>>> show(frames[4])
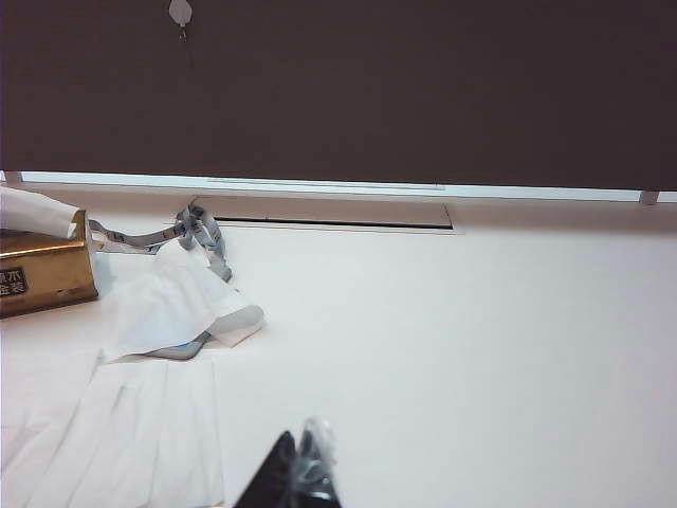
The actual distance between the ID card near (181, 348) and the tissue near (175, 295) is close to 6.9 centimeters.
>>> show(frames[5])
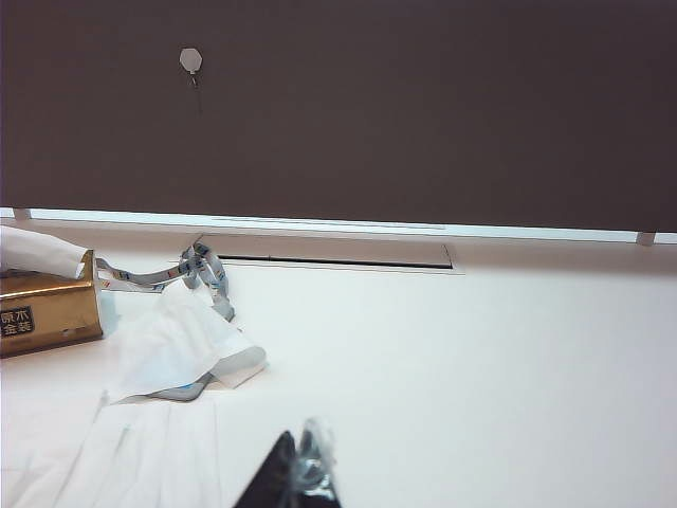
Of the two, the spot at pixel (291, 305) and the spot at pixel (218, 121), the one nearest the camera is the spot at pixel (291, 305).
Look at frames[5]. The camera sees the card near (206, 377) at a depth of 41.0 centimeters.
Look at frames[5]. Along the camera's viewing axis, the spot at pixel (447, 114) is 68.6 centimeters out.
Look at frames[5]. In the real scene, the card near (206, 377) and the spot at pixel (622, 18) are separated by 66.6 centimeters, point to point.
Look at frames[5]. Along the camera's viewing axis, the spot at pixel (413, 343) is 47.2 centimeters out.
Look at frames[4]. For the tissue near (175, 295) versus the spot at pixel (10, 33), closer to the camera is the tissue near (175, 295).
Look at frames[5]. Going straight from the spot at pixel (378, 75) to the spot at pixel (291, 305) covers 34.9 centimeters.
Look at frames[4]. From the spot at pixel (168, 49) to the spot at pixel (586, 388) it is 65.1 centimeters.
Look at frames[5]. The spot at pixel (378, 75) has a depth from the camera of 67.1 centimeters.
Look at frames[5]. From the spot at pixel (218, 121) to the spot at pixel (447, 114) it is 33.4 centimeters.
